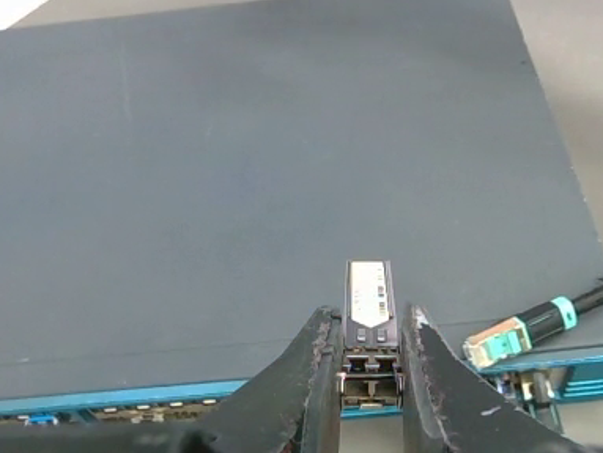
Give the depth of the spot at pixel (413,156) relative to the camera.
About 31.6 centimetres.
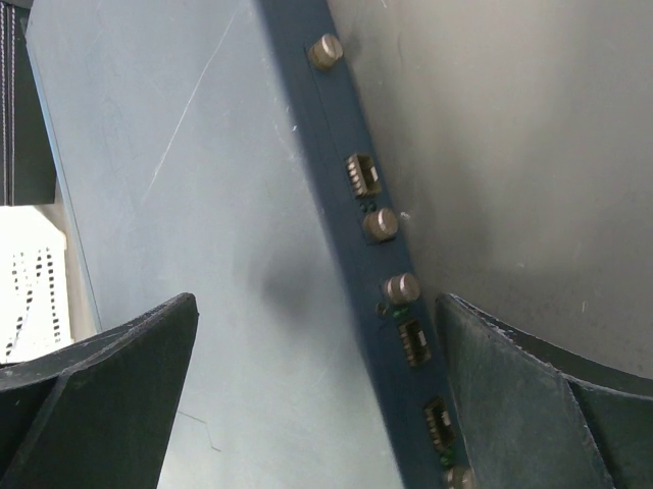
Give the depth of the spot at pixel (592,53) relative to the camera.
About 10.7 centimetres.
